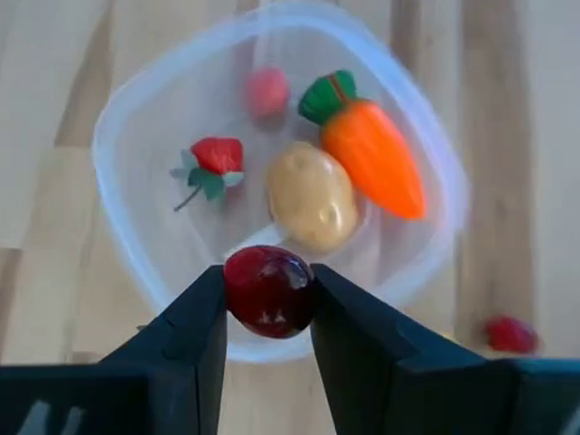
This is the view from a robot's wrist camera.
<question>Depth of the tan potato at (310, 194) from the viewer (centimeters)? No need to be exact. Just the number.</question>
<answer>20</answer>
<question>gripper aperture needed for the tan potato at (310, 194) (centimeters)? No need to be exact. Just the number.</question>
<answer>4</answer>
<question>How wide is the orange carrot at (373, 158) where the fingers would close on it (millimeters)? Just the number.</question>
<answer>32</answer>
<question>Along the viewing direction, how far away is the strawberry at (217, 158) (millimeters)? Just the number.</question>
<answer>220</answer>
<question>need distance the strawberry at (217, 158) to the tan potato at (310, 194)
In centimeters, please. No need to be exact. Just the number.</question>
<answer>6</answer>
